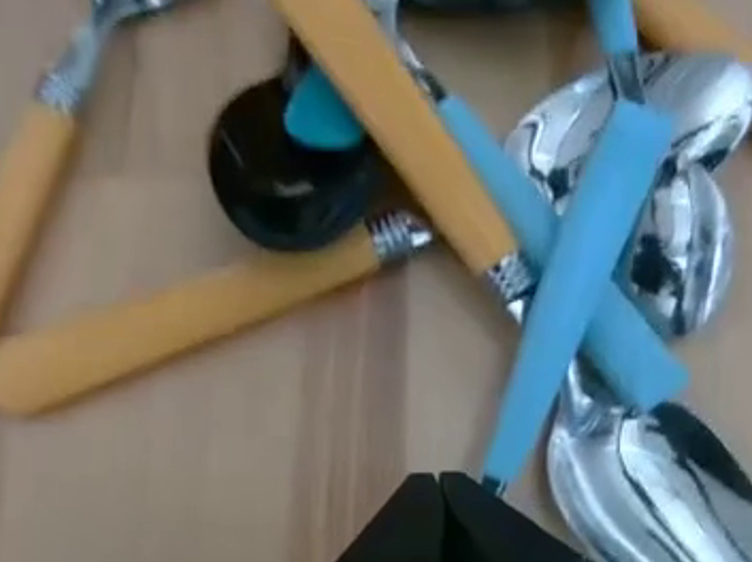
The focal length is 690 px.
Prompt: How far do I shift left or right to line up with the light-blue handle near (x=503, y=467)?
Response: right: 19 millimetres

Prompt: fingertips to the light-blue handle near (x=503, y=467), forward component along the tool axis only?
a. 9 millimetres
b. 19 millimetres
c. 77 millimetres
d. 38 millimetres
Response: d.

